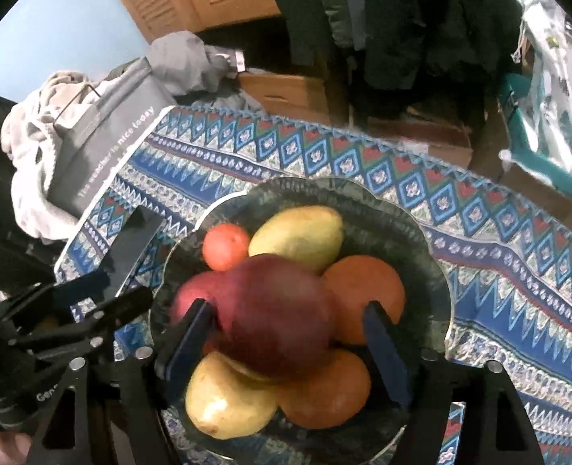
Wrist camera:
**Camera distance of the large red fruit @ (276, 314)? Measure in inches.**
4.4

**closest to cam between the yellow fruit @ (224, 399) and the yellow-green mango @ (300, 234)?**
yellow fruit

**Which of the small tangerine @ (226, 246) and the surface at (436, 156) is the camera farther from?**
surface at (436, 156)

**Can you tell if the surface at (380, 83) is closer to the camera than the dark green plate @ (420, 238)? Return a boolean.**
false

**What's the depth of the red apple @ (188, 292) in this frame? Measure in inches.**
7.1

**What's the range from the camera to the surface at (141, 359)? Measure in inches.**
2.6

